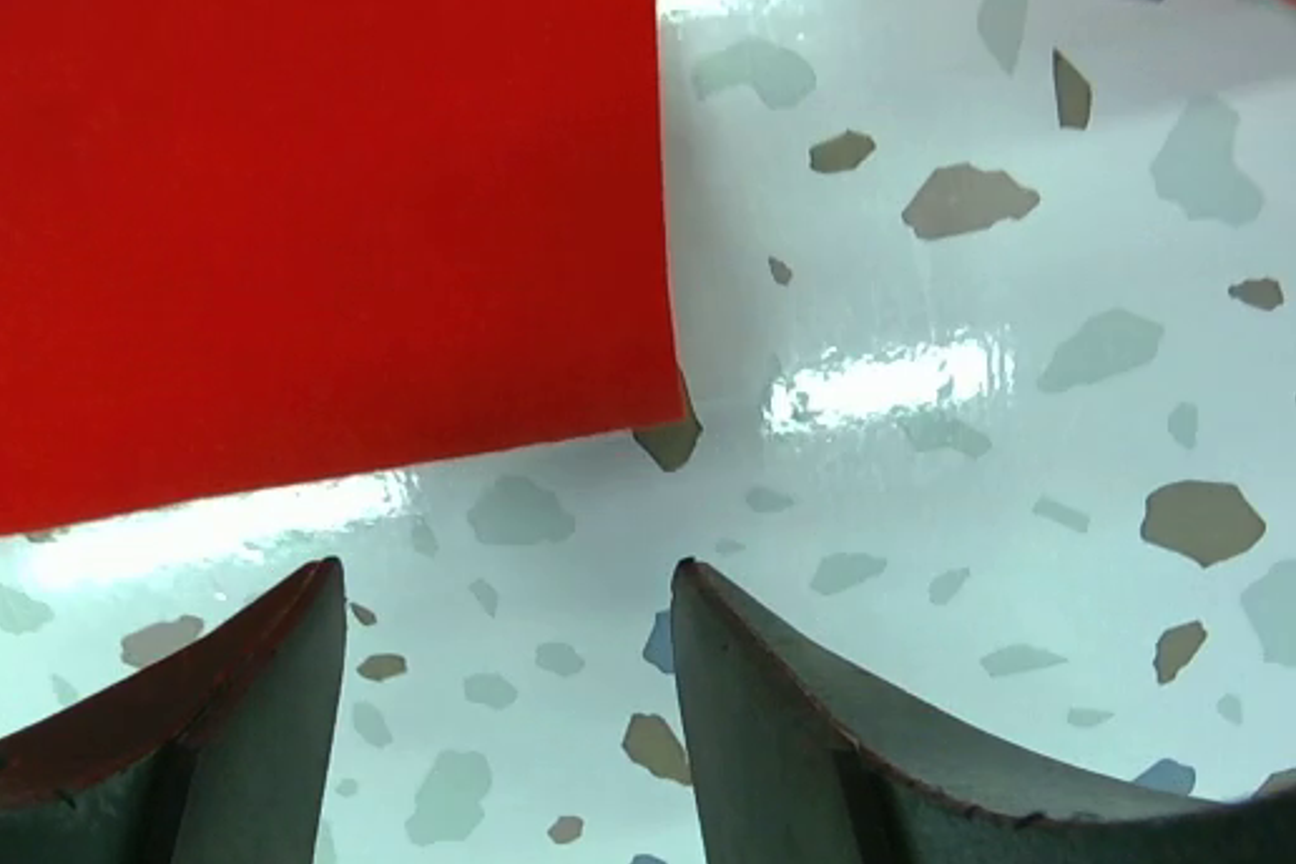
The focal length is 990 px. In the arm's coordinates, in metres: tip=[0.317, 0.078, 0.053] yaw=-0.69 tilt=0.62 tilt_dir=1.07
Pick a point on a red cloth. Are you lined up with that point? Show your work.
Red cloth: at (134, 177)
Where the gripper would land if it went straight down: (536, 504)
Error right in the picture ≈ -0.070 m
Error up in the picture ≈ 0.060 m
Picture right, in the arm's axes = (cos(yaw), sin(yaw)) = (cos(-0.69), sin(-0.69)) = (0.771, -0.637)
Picture up, in the arm's axes = (-sin(yaw), cos(yaw)) = (0.637, 0.771)
Move = error right × picture right + error up × picture up = -0.070 × (0.771, -0.637) + 0.060 × (0.637, 0.771) = (-0.016, 0.091) m
Goal = tip + move = (0.317, 0.078) + (-0.016, 0.091) = (0.301, 0.169) m
Length of the move = √((-0.016)² + 0.091²) = 0.092 m
Lined up (within 0.02 m)? 0.092 ≥ 0.02, so no
